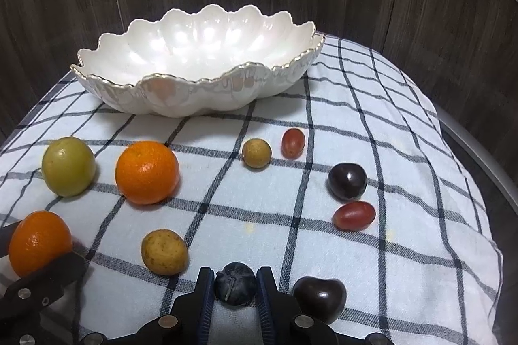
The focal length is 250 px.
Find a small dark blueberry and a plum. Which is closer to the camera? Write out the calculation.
Small dark blueberry: pixel (235, 288), depth ≈ 11.0 cm
Plum: pixel (347, 181), depth ≈ 15.6 cm
Comparison: 11.0 < 15.6
Answer: small dark blueberry
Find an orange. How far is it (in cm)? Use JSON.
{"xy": [39, 242], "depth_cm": 10.7}
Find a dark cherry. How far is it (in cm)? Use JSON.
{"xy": [319, 295], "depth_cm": 11.0}
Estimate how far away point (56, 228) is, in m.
0.118
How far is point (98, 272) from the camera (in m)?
0.140
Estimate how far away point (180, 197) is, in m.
0.173
